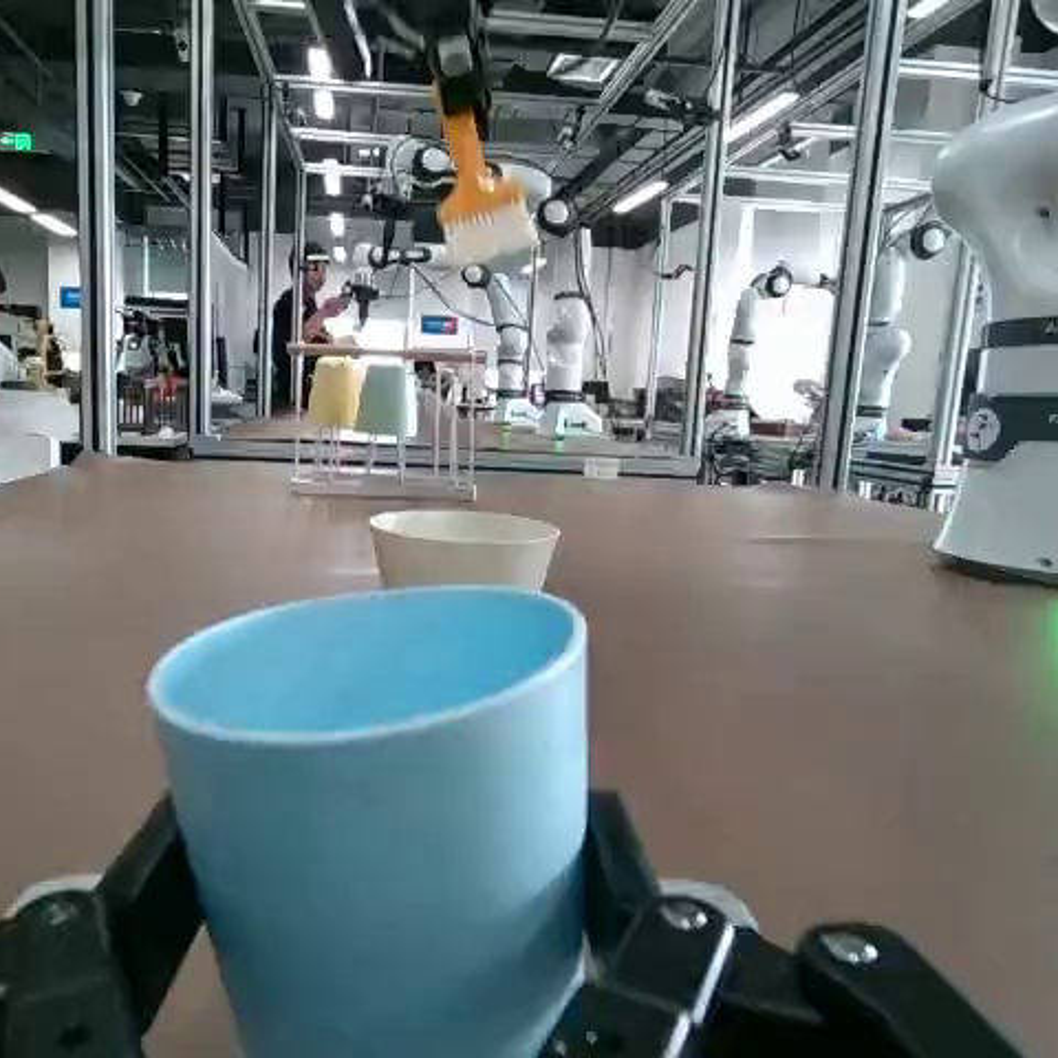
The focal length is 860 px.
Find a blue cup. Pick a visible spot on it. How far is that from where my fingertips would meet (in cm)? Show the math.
Where the fingertips would meet: pixel (399, 818), depth ≈ 15.6 cm
Blue cup: pixel (380, 750), depth ≈ 10.2 cm
Forward = object depth − fingertip depth = 10.2 − 15.6 = -5.4 cm
Right of the fingertips ≈ 0.1 cm
Down from the fingertips ≈ -2.6 cm
Distance = √(forward² + right² + down²) = √((-5.4)² + 0.1² + (-2.6)²) = 6.0 cm
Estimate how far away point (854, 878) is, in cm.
23.9
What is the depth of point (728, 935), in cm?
9.9
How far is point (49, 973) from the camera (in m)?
0.090
